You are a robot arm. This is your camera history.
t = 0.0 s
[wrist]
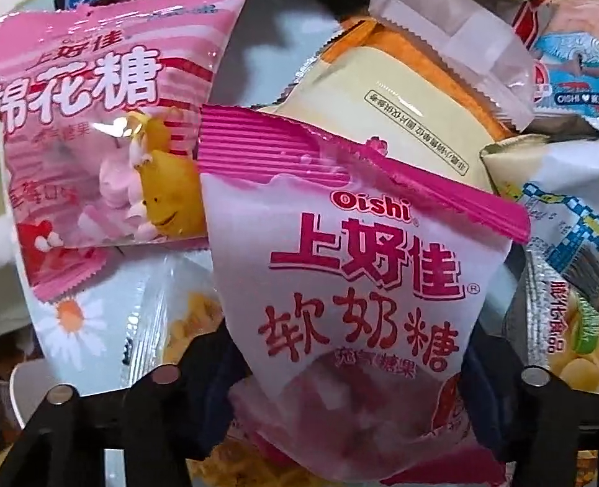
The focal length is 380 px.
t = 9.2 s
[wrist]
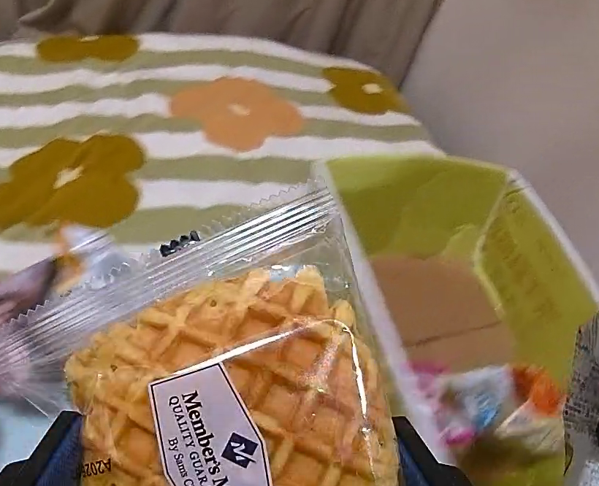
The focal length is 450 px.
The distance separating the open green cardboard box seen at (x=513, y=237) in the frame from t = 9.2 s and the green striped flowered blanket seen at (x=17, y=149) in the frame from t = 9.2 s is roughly 80.6 centimetres.
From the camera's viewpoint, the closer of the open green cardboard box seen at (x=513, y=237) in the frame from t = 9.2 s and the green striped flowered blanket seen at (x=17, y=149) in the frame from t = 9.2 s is the open green cardboard box.
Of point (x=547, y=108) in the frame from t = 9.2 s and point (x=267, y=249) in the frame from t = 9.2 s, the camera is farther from point (x=547, y=108) in the frame from t = 9.2 s.
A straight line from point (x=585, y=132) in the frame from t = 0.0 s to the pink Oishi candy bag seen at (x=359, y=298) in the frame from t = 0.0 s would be 13.9 centimetres long.
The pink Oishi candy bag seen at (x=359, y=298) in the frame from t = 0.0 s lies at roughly 8.5 centimetres from the camera.
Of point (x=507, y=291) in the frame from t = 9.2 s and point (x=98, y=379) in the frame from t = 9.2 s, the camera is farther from point (x=507, y=291) in the frame from t = 9.2 s.
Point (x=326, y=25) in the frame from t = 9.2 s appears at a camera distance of 135.0 centimetres.
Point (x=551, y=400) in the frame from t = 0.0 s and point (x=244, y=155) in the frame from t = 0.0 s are 8.6 centimetres apart.
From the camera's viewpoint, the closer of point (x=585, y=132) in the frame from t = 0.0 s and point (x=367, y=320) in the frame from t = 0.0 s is point (x=367, y=320) in the frame from t = 0.0 s.
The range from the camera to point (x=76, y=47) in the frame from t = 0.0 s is 10.0 centimetres.
